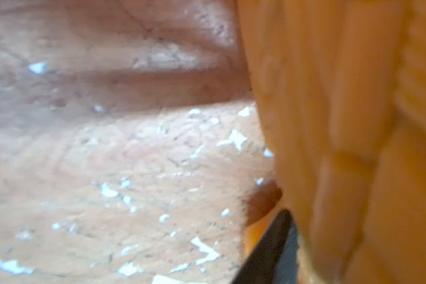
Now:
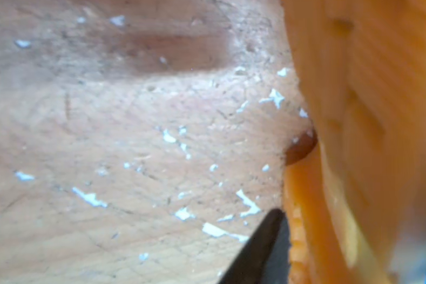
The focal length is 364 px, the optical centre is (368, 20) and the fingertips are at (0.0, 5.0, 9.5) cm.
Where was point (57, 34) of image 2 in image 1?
out of view
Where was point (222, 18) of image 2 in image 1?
[171, 58]
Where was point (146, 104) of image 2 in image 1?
[78, 158]
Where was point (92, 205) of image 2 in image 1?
[12, 274]
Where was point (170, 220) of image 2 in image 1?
[112, 277]
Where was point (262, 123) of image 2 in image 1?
[220, 167]
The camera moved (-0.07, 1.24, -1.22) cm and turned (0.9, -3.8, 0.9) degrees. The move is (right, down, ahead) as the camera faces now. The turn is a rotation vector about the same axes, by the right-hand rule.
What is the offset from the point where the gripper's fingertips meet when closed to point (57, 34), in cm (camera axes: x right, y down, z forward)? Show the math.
Match in image 1: out of view, so can't triangulate
Estimated depth ≈ 9.3 cm
Right of the camera = (x − centre x) × depth / focal length = (57 − 368) × 9.3 / 364 = -7.9 cm
Down from the camera = (y − centre y) × depth / focal length = (34 − 20) × 9.3 / 364 = 0.4 cm
Offset = (right, down, depth) − fingertips = (-7.9, 0.4, 9.3) − (0.0, 5.0, 9.5) = (-7.9, -4.6, -0.2) cm
Would closing now pinch that exact spot? no
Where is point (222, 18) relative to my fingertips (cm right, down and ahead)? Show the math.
Match in image 1: (171, 58)
Lens distortion: small
With the camera's turn undone = (171, 58) rotated by (-0.9, 3.8, -0.9) degrees = (201, 65)
Parallax in y = 65 − 18 = 47 px
Pixels from centre = 65 − 20 = 45 px
Depth = (focal length × move down − pixels from centre × move ahead) / parallax = (364 × 1.24 − 45 × (-1.22)) / 47 = (451.36 − (-54.9)) / 47 = 506.26 / 47 = 10.8 cm
Right of the camera = (x − centre x) × depth / focal length = (222 − 368) × 10.8 / 364 = -4.3 cm
Down from the camera = (y − centre y) × depth / focal length = (18 − 20) × 10.8 / 364 = -0.1 cm
Offset = (right, down, depth) − fingertips = (-4.3, -0.1, 10.8) − (0.0, 5.0, 9.5) = (-4.3, -5.1, 1.3) cm
Would closing now pinch that exact spot? no
